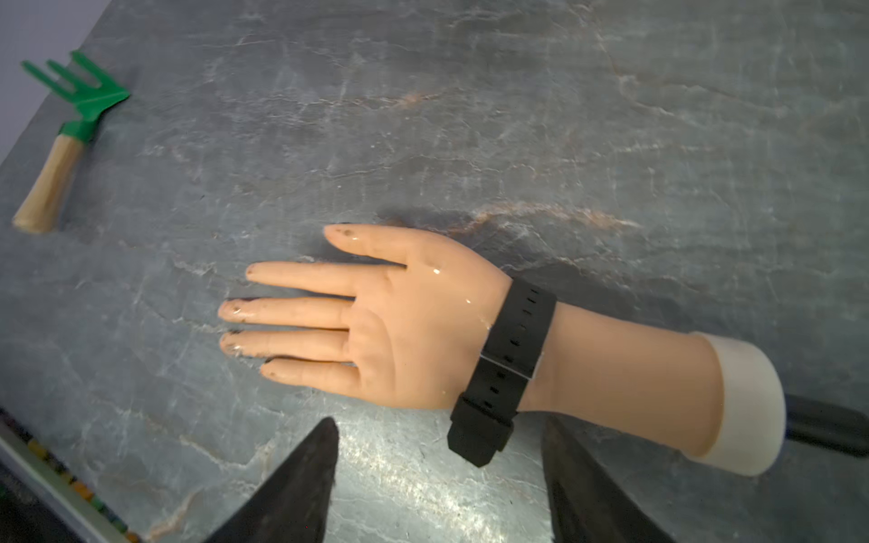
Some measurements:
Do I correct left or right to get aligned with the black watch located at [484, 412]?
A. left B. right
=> B. right
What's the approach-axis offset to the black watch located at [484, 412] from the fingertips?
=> 2.5 centimeters.
